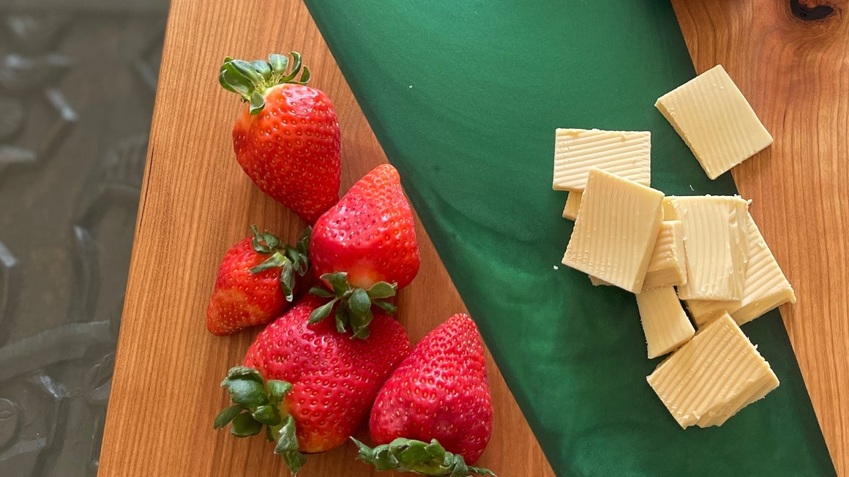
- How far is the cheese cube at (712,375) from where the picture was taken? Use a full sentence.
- The depth of the cheese cube at (712,375) is 520 millimeters.
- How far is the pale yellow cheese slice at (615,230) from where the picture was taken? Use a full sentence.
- The depth of the pale yellow cheese slice at (615,230) is 533 millimeters.
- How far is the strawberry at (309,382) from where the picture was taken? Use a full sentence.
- The depth of the strawberry at (309,382) is 501 millimeters.
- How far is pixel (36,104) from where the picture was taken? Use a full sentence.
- The depth of pixel (36,104) is 669 millimeters.
